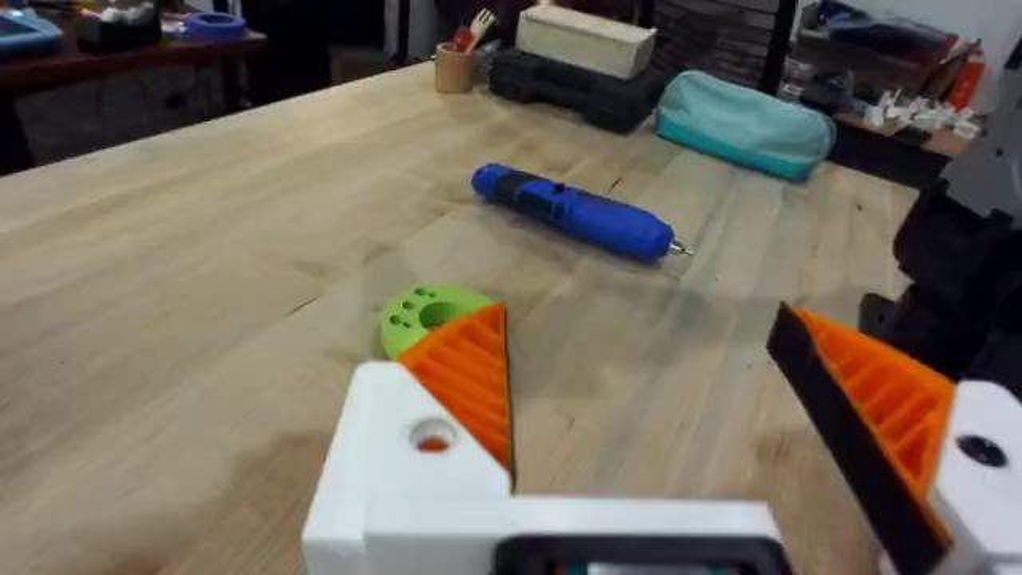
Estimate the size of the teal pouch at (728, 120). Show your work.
Actual span: about 22.7 cm
Edges: (660, 98), (827, 154)
Span in pixels = sqrt((827 - 660)^2 + (154 - 98)^2) = 176 px
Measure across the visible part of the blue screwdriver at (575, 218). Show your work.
Actual span: about 4.5 cm
Edges: (568, 237), (586, 192)
Span in pixels = sqrt((586 - 568)^2 + (237 - 192)^2) = 48 px
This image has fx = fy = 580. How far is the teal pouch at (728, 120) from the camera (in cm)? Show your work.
Depth = focal length * actual span / span in pixels = 580 * 22.7 / 176 = 74.8 cm
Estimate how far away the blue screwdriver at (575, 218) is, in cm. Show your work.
Depth = focal length * actual span / span in pixels = 580 * 4.5 / 48 = 54.4 cm
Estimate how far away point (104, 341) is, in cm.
37.0
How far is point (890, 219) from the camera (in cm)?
71.2
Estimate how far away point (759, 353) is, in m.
0.456
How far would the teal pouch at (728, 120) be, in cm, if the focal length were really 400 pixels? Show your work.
Depth = focal length * actual span / span in pixels = 400 * 22.7 / 176 = 51.6 cm
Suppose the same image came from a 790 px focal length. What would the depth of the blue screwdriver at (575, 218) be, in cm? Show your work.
Depth = focal length * actual span / span in pixels = 790 * 4.5 / 48 = 74.1 cm
